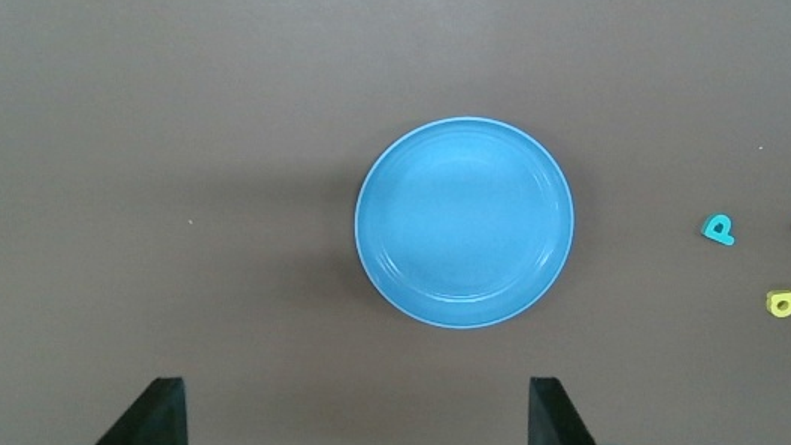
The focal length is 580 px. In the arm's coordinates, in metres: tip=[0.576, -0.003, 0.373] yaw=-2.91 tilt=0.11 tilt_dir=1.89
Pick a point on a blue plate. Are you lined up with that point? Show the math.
Blue plate: at (463, 221)
Where the gripper would land: (379, 160)
Gap right in the image ≈ 0.076 m
Gap up in the image ≈ -0.062 m
Image right, in the arm's axes = (cos(yaw), sin(yaw)) = (cos(-2.91), sin(-2.91)) = (-0.973, -0.230)
Image up, in the arm's axes = (-sin(yaw), cos(yaw)) = (0.230, -0.973)
Move = gap right × image right + gap up × image up = 0.076 × (-0.973, -0.230) + (-0.062) × (0.230, -0.973) = (-0.088, 0.043) m
Target = tip + move = (0.576, -0.003) + (-0.088, 0.043) = (0.488, 0.040) m
Length of the move = √((-0.088)² + 0.043²) = 0.098 m
Lined up (within 0.02 m)? 0.098 ≥ 0.02, so no
